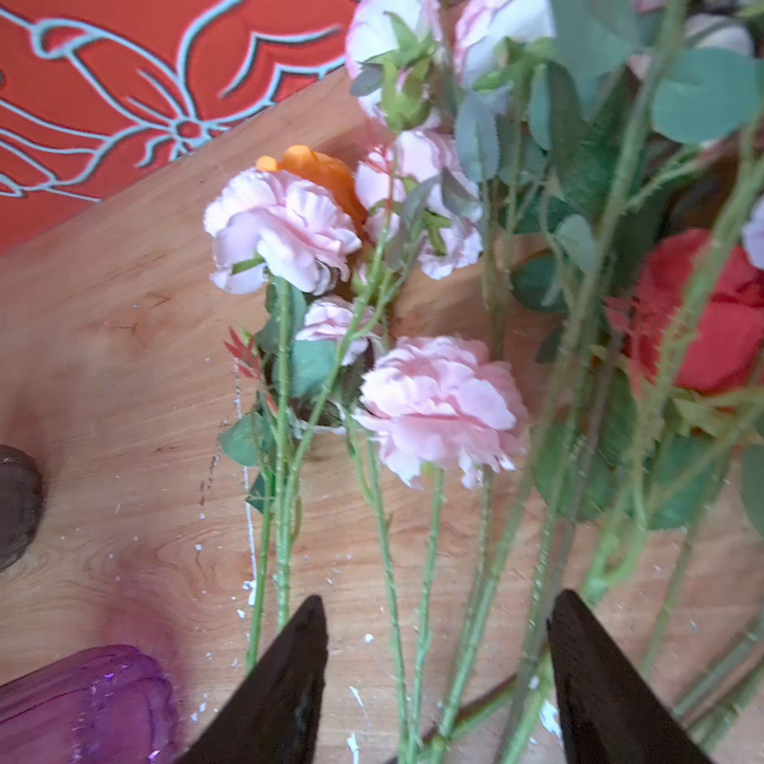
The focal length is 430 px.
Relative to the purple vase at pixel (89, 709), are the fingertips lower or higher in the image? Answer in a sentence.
The fingertips are higher in the image.
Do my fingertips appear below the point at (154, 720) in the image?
No.
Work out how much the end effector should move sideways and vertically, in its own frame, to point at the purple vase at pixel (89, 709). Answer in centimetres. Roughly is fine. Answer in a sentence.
The alignment correction needed for the purple vase at pixel (89, 709) in the gripper's own frame is 19 centimetres to the left and 17 centimetres down.
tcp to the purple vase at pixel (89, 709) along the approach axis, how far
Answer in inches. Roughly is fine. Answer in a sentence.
Along where the gripper points, the separation between its tips and the purple vase at pixel (89, 709) is 3 inches.
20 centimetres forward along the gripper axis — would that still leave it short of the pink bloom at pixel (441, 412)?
no
